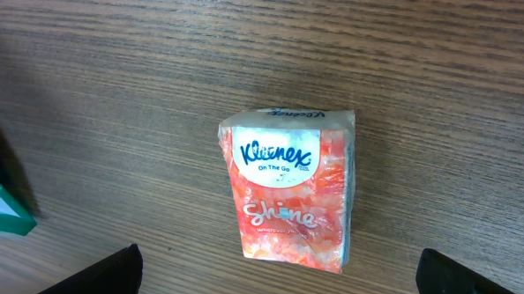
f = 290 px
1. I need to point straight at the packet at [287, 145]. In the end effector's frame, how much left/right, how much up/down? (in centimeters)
It's 0.3 cm to the right and 3.1 cm up in the gripper's frame.
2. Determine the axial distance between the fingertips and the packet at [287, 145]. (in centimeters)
2.7 cm from the fingertips.
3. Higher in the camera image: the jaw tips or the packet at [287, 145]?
The packet at [287, 145] is higher in the camera image.
